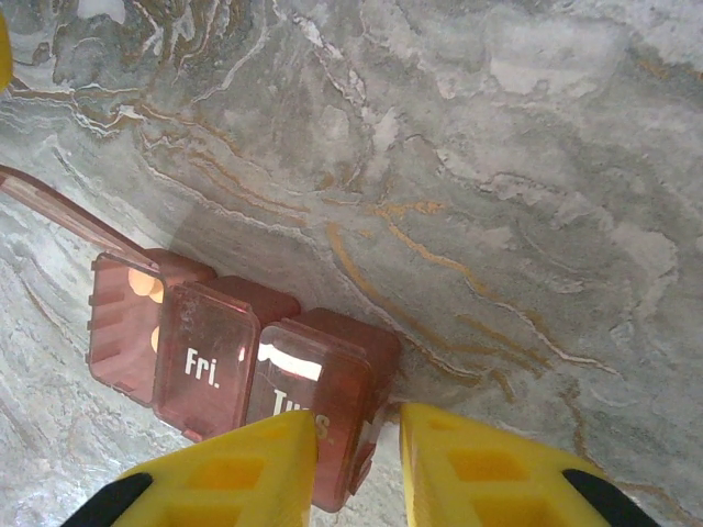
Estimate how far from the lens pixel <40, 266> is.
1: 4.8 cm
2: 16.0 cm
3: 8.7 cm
2
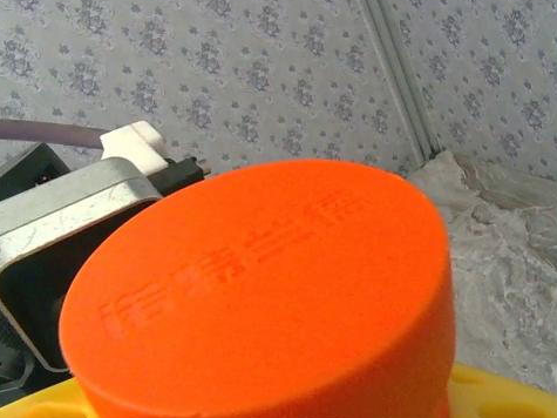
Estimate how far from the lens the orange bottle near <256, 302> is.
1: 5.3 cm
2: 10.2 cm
1
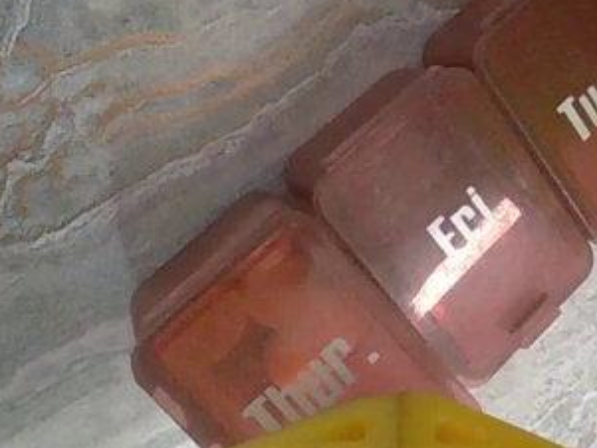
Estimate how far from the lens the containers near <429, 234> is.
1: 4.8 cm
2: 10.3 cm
2
